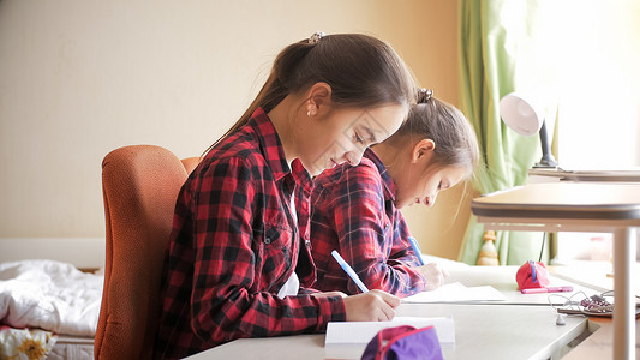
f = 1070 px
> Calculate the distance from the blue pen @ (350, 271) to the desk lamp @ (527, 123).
roughly 0.98 m
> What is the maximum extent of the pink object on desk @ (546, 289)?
I'd put the pink object on desk @ (546, 289) at 0.11 m.
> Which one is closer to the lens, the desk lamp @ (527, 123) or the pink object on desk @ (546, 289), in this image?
The pink object on desk, I think.
